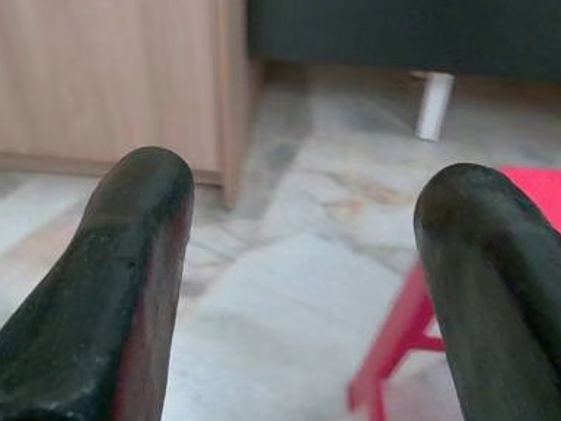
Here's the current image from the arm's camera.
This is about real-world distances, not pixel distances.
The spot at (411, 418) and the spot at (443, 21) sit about 60.6 centimeters from each other.
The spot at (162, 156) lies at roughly 10.0 centimeters from the camera.
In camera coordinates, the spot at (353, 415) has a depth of 81.5 centimeters.
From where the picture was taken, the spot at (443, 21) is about 94.2 centimeters away.
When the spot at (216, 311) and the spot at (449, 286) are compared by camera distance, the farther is the spot at (216, 311).
